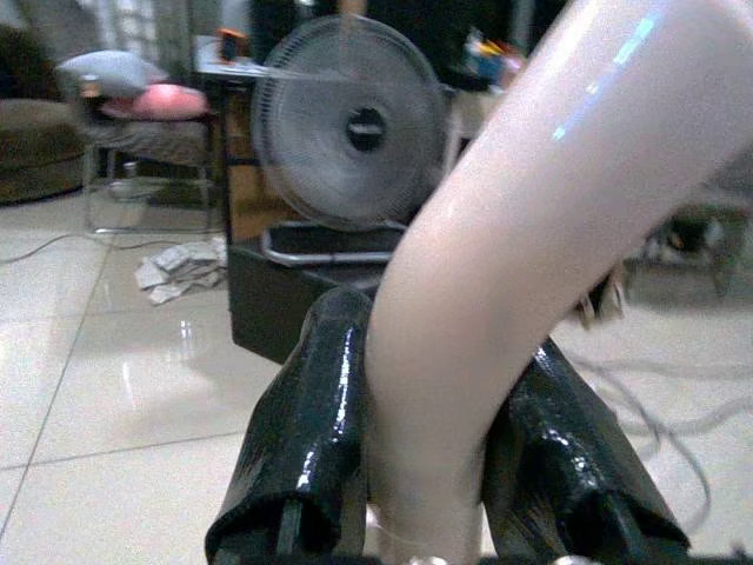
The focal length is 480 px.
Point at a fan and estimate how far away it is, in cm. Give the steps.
Pixel: (348, 111)
Opposite edges: (253, 119), (442, 127)
Size in the image = sqrt((442 - 253)**2 + (127 - 119)**2) = 189 px
Actual size ~ 40.5 cm
Distance = focal length * actual size / size in the image = 480 * 40.5 / 189 = 102.9 cm
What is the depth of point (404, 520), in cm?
7.3
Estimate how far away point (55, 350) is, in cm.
113.6
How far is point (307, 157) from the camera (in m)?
0.968
